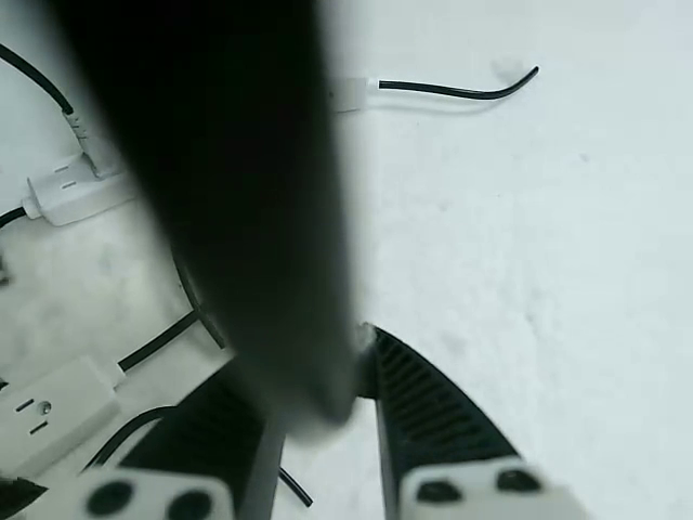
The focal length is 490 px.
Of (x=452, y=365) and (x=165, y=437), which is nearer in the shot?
(x=165, y=437)

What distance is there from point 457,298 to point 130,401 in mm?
168

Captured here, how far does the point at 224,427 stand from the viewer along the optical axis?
0.304 feet

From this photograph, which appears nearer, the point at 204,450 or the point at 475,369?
the point at 204,450

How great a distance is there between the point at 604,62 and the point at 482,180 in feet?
0.486

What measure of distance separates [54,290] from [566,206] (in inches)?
11.20

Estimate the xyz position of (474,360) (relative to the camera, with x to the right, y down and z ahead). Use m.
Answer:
(0.060, 0.050, 0.247)

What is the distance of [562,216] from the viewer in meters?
0.290

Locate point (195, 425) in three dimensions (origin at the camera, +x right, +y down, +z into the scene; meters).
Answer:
(-0.030, 0.031, 0.093)

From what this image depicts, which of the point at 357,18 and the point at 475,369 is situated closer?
the point at 475,369

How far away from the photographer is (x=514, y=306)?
0.262 meters

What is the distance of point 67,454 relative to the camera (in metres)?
0.213

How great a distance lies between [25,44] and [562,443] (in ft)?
1.284

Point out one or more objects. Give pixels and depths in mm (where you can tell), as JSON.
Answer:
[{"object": "white plug", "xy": [76, 190], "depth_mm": 251}, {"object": "black cord", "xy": [239, 184]}, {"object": "white socket", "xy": [49, 412], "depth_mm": 208}]

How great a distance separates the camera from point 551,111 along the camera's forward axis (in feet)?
1.070

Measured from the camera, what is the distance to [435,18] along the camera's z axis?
1.163ft

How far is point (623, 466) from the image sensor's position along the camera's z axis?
0.756ft

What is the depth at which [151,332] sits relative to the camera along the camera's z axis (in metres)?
0.239
